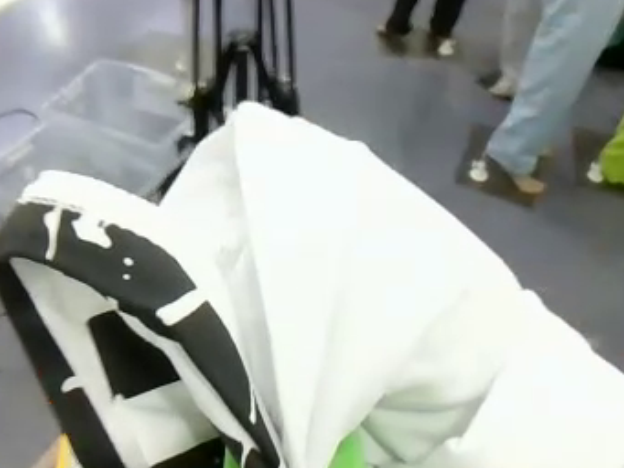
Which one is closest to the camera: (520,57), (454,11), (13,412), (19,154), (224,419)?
(224,419)

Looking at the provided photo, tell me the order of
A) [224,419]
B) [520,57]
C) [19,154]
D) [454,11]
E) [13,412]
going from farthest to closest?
[454,11], [520,57], [19,154], [13,412], [224,419]

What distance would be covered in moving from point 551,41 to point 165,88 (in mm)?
1335

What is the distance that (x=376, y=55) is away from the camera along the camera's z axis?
2.745 metres

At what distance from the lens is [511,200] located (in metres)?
2.179

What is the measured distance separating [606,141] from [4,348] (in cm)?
225.4

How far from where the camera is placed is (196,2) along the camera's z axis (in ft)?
3.880

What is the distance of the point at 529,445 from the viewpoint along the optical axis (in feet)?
0.404

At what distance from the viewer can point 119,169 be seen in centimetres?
205.2

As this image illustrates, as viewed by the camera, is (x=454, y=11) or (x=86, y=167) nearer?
(x=86, y=167)

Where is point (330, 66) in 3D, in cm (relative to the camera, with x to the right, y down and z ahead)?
(7.2, -68.0, 265.7)

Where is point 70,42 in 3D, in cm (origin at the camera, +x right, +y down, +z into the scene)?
(-106.9, -85.6, 275.6)

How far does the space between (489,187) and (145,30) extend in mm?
1672

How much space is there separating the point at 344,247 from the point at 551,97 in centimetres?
191.4

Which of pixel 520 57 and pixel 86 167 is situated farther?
pixel 520 57

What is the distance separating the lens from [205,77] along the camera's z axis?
1.336 metres

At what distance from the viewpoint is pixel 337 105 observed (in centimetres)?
248.5

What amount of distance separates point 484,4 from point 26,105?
2203 millimetres

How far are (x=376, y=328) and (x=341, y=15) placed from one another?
303.0 centimetres

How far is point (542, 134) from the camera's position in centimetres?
198.4

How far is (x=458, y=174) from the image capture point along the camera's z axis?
2242mm

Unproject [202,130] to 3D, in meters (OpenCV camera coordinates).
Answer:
(-0.243, -0.230, 1.458)

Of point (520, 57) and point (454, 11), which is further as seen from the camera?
point (454, 11)
